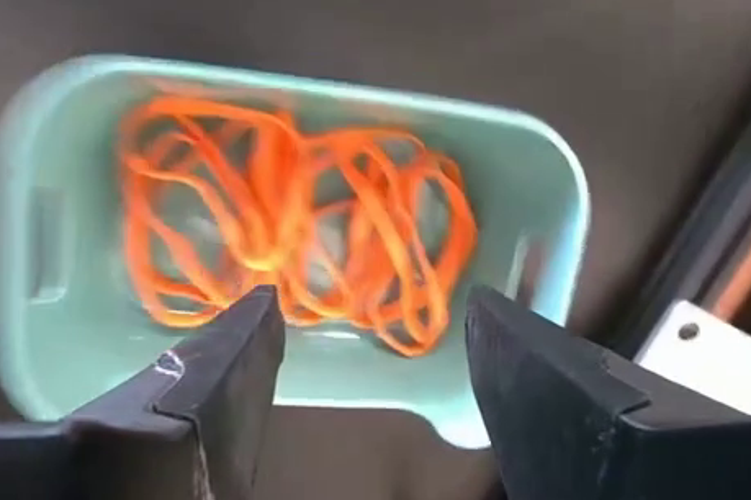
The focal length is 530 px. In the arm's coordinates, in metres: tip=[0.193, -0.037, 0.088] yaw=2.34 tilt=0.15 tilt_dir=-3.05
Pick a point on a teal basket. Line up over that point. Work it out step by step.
Teal basket: pixel (285, 236)
Spot straight below the gripper: (340, 222)
Gap right in the picture ≈ -0.020 m
Gap up in the picture ≈ -0.002 m
Picture right, in the arm's axes = (cos(yaw), sin(yaw)) = (cos(2.34), sin(2.34)) = (-0.696, 0.718)
Picture up, in the arm's axes = (-sin(yaw), cos(yaw)) = (-0.718, -0.696)
Move = gap right × picture right + gap up × picture up = -0.020 × (-0.696, 0.718) + (-0.002) × (-0.718, -0.696) = (0.015, -0.013) m
Target = tip + move = (0.193, -0.037) + (0.015, -0.013) = (0.208, -0.050) m
Distance to move = √(0.015² + (-0.013)²) = 0.01985 m
Lined up before moving (within 0.02 m)? 0.01985 < 0.02, so yes
